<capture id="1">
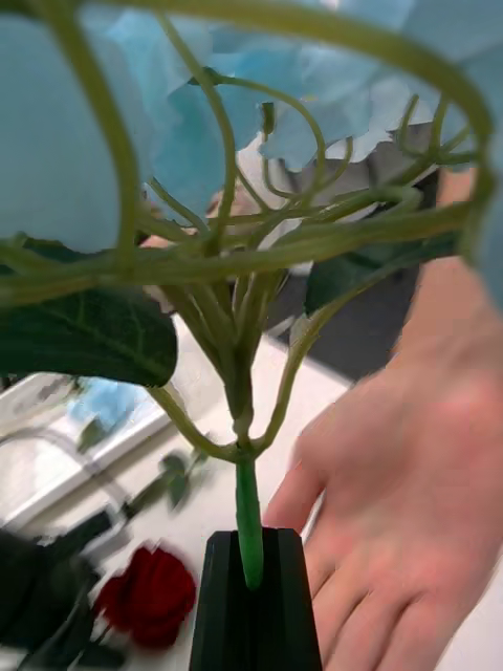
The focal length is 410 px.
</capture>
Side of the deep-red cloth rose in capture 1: left.
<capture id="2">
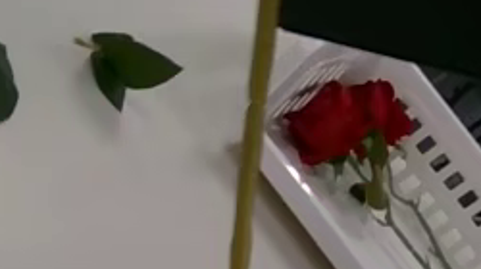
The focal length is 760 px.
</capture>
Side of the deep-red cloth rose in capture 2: right.
